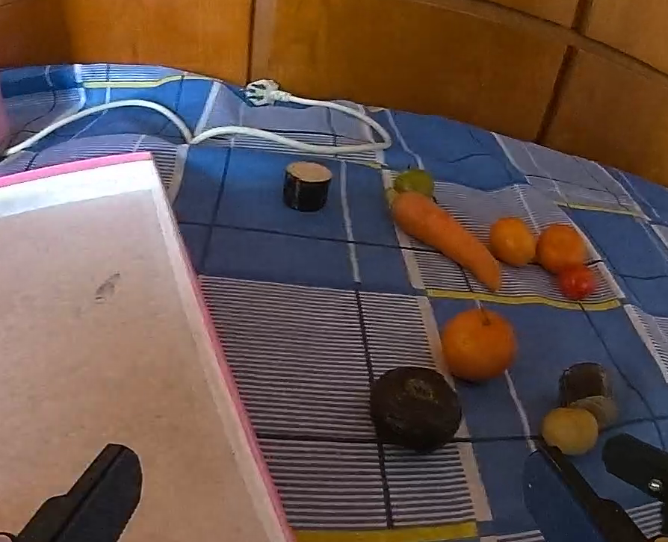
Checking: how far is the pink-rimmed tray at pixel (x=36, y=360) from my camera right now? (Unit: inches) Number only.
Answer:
7.4
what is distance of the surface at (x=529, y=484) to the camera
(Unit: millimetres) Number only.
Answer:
98
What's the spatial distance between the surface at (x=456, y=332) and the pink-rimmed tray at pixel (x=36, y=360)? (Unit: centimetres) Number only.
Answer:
21.1
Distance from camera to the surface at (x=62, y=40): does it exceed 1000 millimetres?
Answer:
nope
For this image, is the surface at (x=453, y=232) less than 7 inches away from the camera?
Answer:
nope
